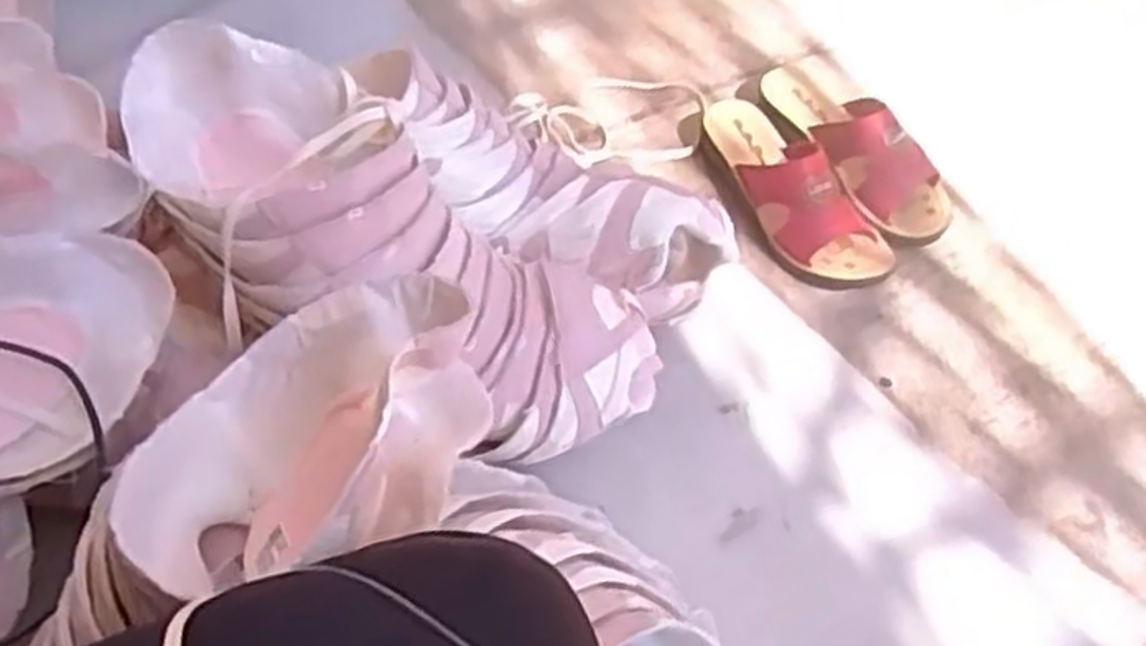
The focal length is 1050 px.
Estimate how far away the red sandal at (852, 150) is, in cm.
98.3
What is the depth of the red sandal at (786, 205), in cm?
94.4
